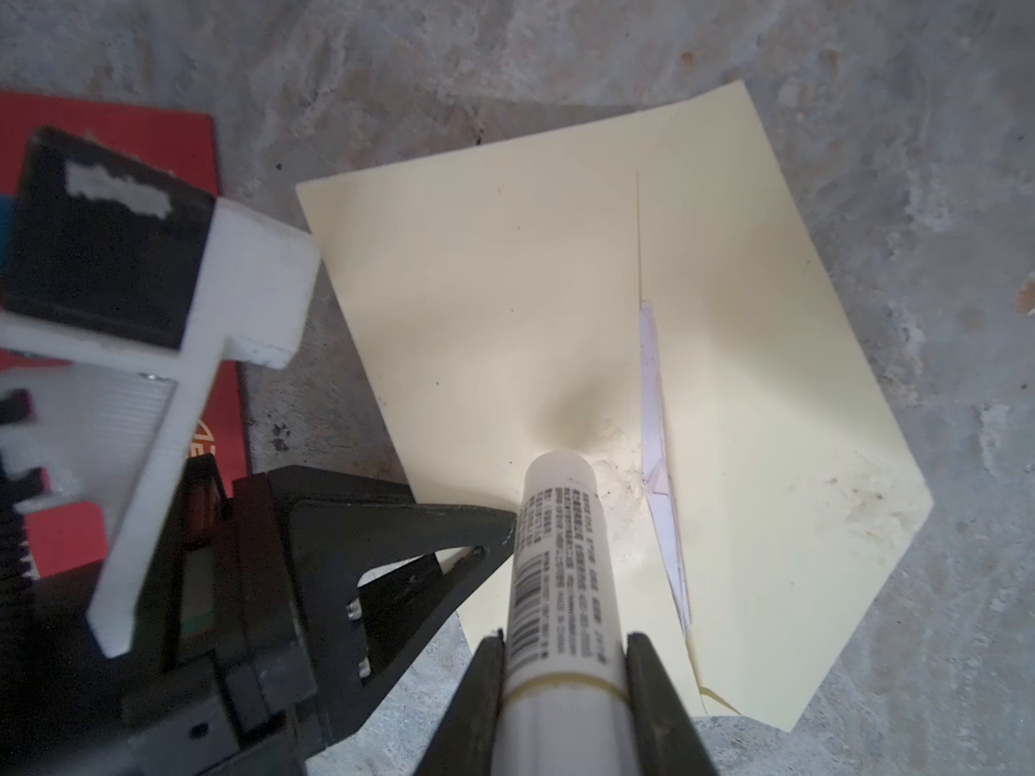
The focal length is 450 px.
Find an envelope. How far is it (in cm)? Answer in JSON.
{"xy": [489, 307], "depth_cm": 14.5}
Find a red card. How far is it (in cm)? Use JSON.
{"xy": [136, 132], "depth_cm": 15.1}
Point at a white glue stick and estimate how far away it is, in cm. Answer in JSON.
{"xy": [559, 551], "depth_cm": 10.0}
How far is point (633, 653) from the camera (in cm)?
8.3
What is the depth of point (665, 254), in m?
0.142
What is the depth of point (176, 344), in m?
0.088
